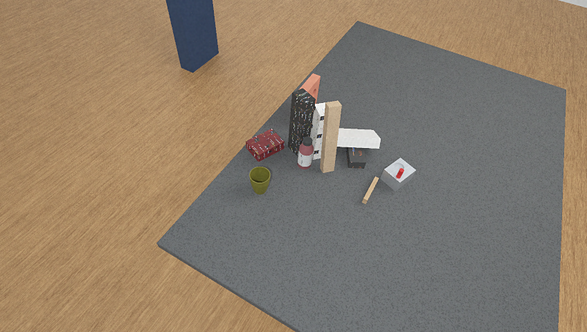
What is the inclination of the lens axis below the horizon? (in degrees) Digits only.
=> 51
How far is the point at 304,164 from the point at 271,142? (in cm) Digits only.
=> 14.0
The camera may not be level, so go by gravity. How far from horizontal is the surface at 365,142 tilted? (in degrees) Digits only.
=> 62
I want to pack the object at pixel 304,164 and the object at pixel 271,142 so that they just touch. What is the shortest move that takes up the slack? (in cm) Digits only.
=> 7.3
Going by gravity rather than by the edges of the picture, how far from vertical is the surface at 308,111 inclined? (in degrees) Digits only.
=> 0
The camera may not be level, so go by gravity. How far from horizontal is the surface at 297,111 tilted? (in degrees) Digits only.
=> 90
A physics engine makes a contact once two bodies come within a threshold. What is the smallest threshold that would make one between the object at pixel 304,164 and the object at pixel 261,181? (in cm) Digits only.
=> 12.7
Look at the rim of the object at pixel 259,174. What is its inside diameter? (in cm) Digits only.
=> 5.9
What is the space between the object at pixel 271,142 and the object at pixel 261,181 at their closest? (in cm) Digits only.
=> 8.5
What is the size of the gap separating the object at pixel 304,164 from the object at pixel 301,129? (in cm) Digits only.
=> 1.1
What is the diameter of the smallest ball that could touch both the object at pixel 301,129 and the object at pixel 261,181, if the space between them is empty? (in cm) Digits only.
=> 15.6
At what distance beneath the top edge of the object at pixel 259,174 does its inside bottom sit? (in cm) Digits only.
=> 7.5
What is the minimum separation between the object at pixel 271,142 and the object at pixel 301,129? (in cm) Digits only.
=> 1.6
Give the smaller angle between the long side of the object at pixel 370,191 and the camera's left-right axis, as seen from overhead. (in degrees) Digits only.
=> 60
